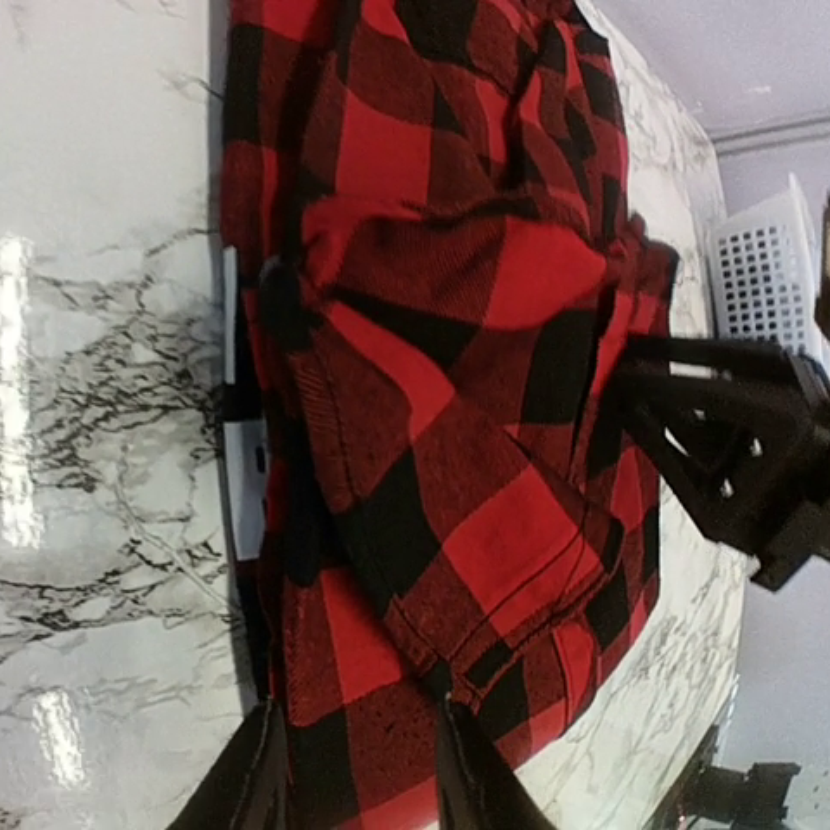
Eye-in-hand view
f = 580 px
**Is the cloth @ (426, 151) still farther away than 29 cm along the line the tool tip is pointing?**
No.

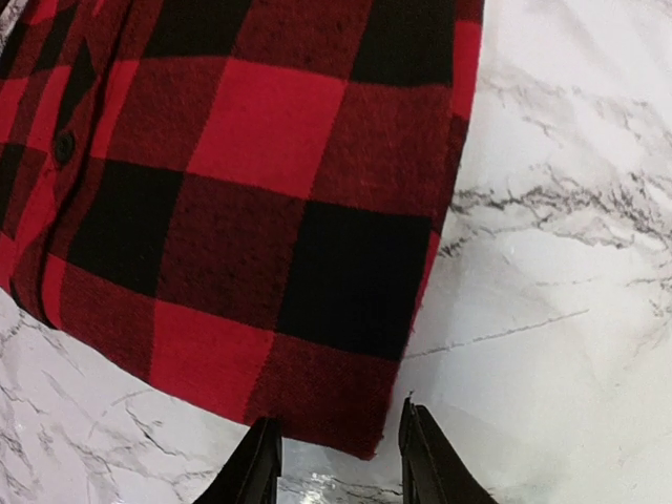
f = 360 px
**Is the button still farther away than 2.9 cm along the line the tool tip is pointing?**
Yes.

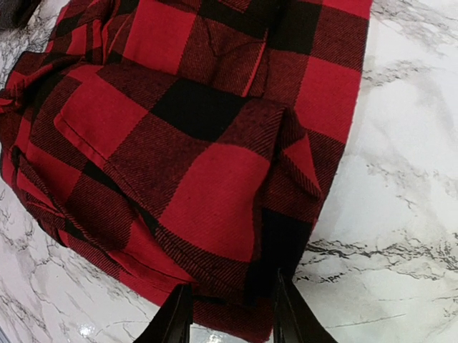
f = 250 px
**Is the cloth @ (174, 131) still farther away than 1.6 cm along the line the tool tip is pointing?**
Yes.

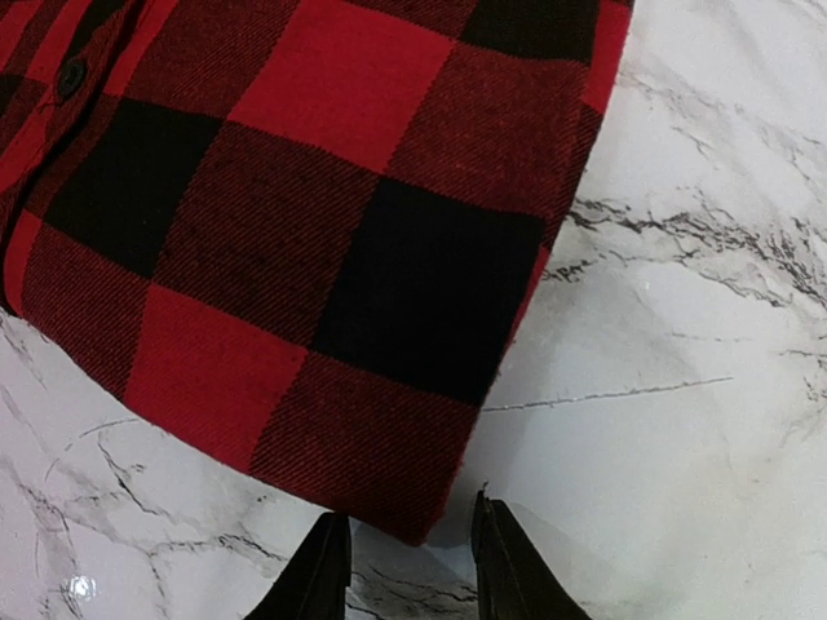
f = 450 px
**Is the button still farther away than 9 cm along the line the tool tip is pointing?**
No.

